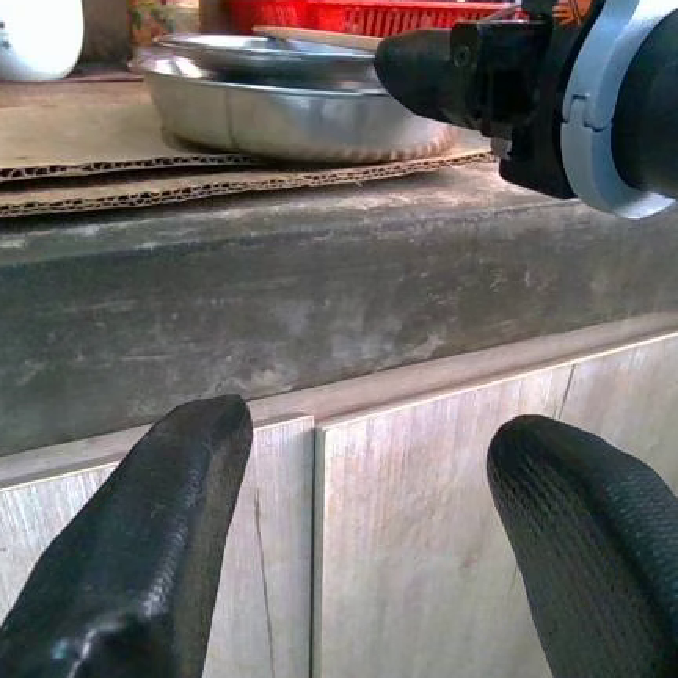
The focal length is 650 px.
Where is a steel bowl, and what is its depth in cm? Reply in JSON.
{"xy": [352, 127], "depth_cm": 26.3}
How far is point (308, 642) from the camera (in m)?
0.358
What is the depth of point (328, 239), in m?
0.245
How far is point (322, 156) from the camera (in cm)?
27.2
